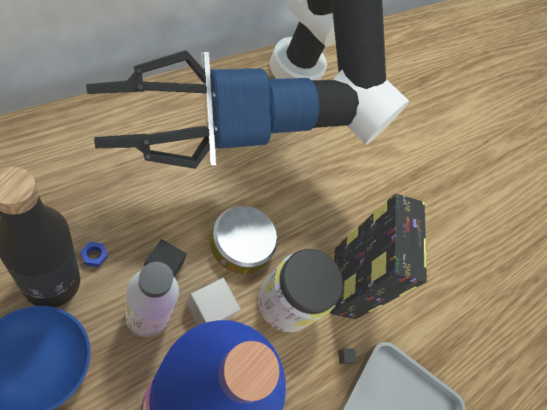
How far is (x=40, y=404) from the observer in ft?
1.521

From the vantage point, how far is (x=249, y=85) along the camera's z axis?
46.9cm

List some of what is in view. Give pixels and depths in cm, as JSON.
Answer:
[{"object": "nut", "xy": [91, 248], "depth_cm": 54.8}, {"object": "box", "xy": [382, 257], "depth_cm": 49.9}, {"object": "bottle", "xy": [216, 375], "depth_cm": 25.7}]

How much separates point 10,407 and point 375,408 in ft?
1.314

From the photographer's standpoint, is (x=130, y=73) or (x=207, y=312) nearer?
(x=207, y=312)

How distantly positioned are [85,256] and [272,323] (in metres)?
0.232

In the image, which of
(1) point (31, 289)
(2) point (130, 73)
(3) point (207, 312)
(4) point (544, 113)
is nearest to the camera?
(1) point (31, 289)

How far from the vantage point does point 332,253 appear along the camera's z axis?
649 mm

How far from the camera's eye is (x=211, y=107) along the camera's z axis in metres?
0.482

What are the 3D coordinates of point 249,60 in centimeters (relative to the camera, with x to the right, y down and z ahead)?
(-4.0, -24.0, 76.6)

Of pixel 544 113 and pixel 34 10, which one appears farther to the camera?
pixel 544 113

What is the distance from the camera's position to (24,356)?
1.594ft

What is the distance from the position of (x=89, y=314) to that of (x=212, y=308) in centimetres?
13.8

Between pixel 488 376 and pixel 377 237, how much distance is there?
0.952 feet

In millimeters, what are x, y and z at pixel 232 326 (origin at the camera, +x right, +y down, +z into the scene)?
(-28, 83, 316)

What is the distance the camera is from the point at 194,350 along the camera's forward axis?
0.955ft

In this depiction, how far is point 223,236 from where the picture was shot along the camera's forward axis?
575mm

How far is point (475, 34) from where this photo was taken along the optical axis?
99.1 cm
